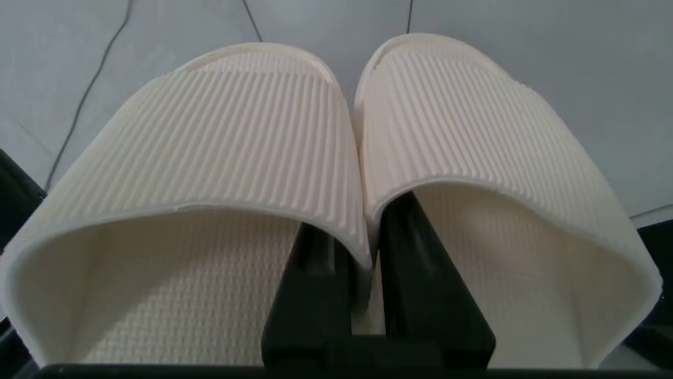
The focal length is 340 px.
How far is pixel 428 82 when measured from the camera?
0.430ft

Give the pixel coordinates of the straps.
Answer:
(347, 147)

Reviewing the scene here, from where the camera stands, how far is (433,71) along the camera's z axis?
138 millimetres

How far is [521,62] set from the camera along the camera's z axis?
414 mm
